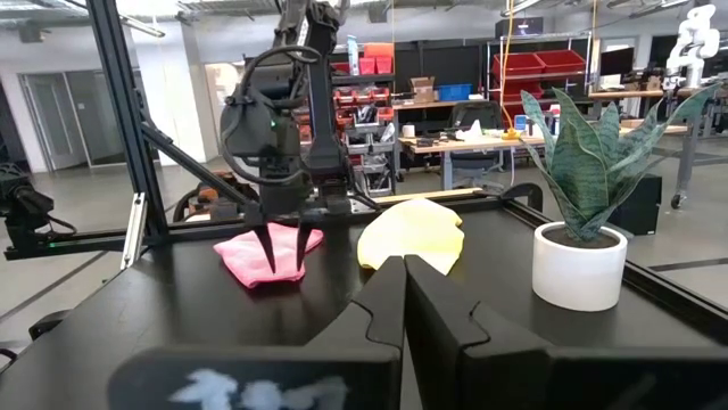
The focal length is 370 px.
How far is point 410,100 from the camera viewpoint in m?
3.628

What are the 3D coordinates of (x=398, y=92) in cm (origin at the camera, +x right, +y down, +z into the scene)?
(33.4, -119.1, 388.3)

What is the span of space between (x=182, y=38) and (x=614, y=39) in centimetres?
495.8

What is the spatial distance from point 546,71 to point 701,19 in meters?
1.292

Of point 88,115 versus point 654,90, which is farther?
point 88,115

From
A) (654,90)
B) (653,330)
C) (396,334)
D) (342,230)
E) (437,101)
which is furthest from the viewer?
(437,101)

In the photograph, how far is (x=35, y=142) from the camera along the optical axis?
424.0cm

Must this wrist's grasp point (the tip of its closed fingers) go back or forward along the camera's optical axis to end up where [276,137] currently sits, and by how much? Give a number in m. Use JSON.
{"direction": "forward", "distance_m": 0.307}

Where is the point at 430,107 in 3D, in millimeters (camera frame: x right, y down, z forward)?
(614, -953, 3571)

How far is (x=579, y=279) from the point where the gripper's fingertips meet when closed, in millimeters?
362

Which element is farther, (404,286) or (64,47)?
(64,47)

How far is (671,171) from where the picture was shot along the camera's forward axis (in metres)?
3.260

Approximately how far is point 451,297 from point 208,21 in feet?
17.284

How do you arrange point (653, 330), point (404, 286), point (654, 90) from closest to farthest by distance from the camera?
point (404, 286) < point (653, 330) < point (654, 90)

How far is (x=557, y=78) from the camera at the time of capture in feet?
11.886

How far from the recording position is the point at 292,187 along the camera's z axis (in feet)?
1.406

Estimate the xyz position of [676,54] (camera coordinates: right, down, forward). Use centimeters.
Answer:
(216.4, -106.6, 256.8)

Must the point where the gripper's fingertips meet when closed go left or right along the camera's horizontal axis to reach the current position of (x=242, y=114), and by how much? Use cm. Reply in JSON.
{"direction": "left", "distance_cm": 14.3}

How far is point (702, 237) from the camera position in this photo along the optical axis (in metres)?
2.347

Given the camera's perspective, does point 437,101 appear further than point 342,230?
Yes

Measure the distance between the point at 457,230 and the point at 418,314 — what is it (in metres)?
0.502

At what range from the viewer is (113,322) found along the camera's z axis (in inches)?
17.96

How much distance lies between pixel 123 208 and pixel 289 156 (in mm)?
3170

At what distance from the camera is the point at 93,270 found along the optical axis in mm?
2484

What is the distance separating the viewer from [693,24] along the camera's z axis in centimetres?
241.8

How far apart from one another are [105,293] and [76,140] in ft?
16.619

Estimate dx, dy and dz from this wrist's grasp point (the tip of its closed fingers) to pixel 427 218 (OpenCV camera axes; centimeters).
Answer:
(8.4, -0.1, 47.2)
